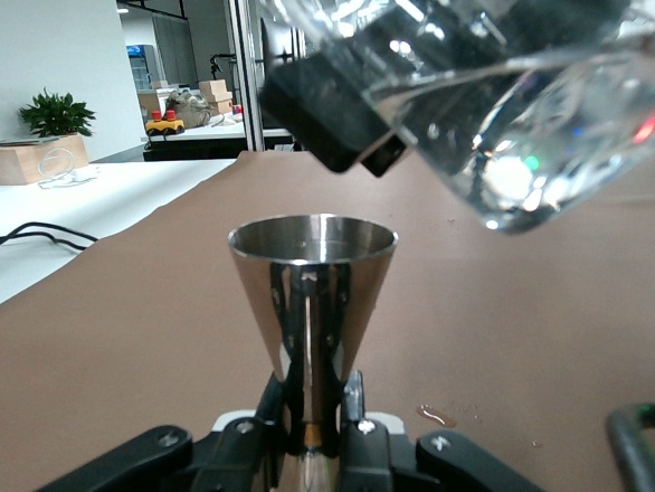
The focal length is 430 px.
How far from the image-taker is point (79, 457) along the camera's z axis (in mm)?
285

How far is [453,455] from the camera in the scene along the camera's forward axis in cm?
10.4

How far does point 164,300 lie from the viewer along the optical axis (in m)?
0.48

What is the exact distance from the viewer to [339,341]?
11.0 centimetres

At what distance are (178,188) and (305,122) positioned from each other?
892 mm

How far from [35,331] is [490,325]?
44.1 centimetres

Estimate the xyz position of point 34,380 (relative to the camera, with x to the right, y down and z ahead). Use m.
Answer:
(-0.242, 0.111, 0.363)

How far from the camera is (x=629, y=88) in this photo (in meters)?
0.12

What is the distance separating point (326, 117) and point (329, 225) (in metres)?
0.04

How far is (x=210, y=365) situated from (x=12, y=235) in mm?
493

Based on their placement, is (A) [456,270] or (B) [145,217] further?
(B) [145,217]

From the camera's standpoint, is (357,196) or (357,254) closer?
(357,254)

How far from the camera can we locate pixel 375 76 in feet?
0.46

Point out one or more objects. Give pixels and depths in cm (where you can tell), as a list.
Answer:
- glass cup (519,120)
- steel jigger (312,310): 10.2 cm

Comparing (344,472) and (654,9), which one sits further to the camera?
(654,9)

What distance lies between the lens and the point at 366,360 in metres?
0.36

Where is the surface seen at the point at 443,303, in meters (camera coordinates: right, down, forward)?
(0.116, 0.058, 0.430)

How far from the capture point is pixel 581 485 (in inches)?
9.32
